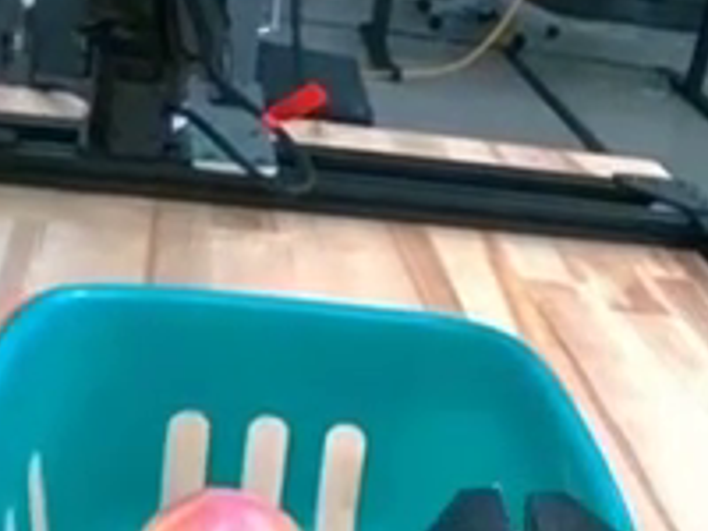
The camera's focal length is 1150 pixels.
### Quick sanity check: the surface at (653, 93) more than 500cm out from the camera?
no

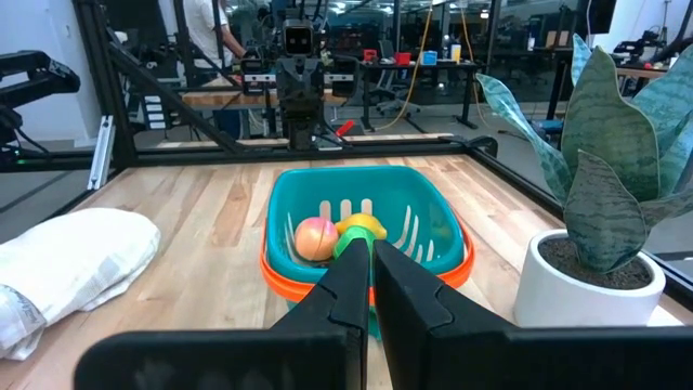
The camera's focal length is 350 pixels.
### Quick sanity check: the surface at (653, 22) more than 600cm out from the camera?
no

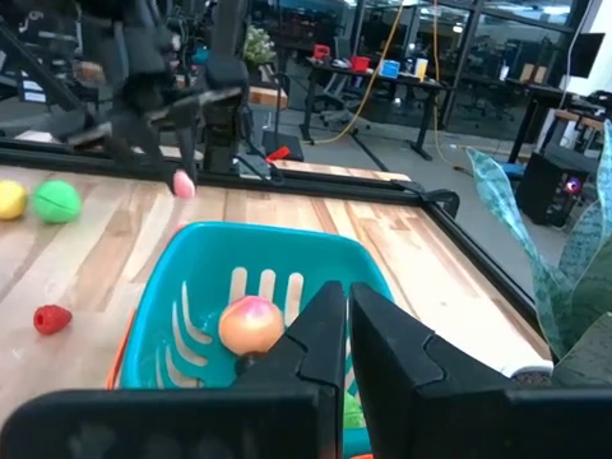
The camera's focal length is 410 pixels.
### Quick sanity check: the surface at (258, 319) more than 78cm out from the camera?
no

